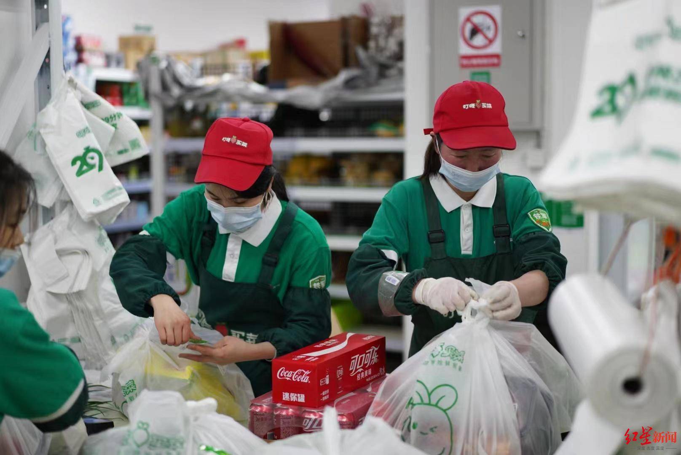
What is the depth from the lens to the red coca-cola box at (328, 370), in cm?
173.1
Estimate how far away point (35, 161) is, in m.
2.521
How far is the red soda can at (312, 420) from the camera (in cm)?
166.3
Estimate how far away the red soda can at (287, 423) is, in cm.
168.7
